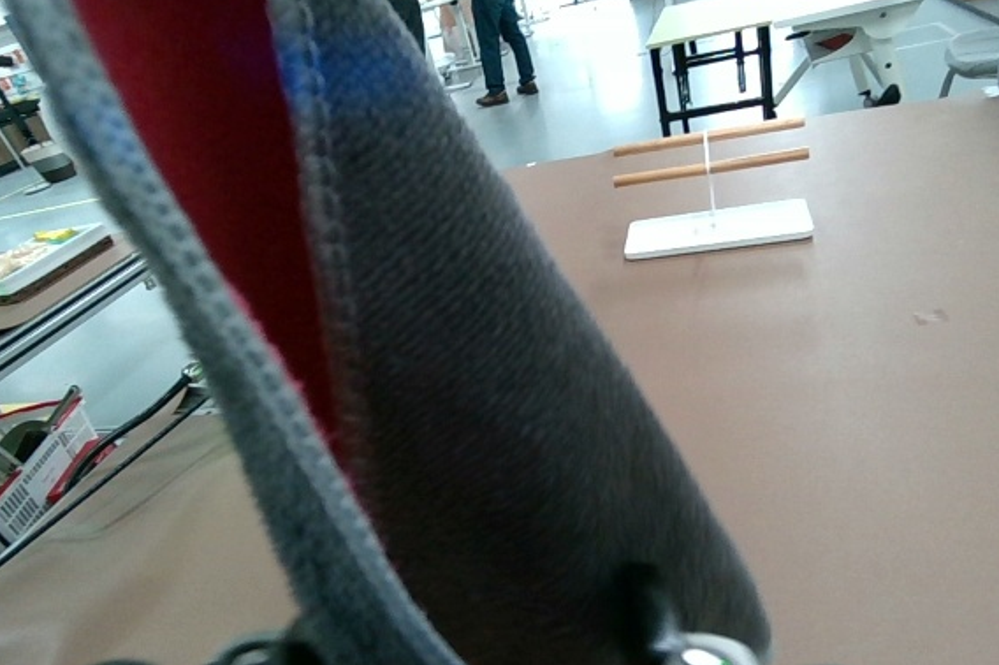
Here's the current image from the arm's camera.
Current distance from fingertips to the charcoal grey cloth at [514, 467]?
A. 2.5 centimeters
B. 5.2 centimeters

B

